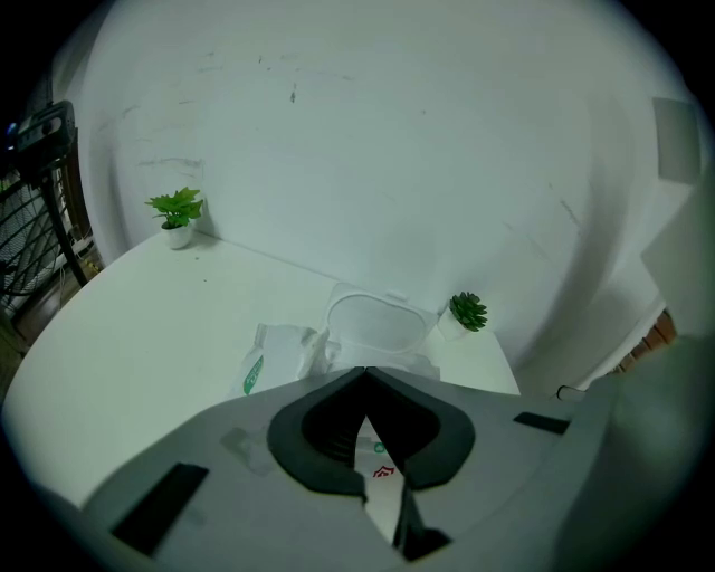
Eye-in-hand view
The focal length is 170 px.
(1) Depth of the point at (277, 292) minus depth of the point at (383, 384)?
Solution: 14.3 centimetres
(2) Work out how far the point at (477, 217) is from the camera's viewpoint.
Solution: 20.6 centimetres
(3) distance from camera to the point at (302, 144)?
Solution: 17.5 centimetres
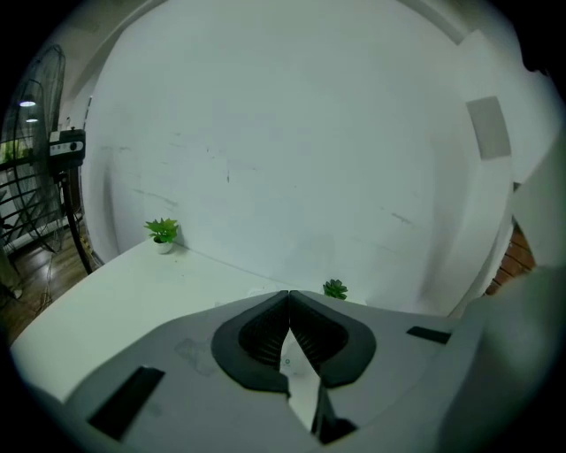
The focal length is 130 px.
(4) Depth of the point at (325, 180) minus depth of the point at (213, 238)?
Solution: -6.8 centimetres
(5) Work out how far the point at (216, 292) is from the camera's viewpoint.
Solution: 28.5 centimetres
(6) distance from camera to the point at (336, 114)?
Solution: 23.4 centimetres
